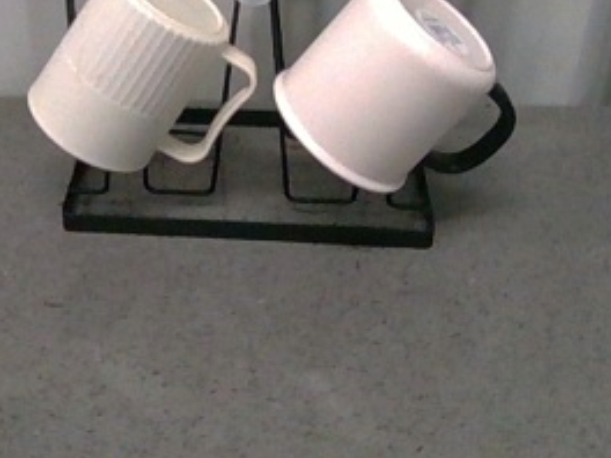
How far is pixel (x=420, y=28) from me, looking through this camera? I'd say 46.4 centimeters.
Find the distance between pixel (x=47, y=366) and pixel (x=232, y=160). ~21.0 centimeters
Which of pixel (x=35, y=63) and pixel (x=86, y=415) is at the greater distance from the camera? pixel (x=35, y=63)
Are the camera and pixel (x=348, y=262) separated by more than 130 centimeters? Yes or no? No
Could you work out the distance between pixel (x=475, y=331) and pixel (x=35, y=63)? Just about 37.5 centimeters.
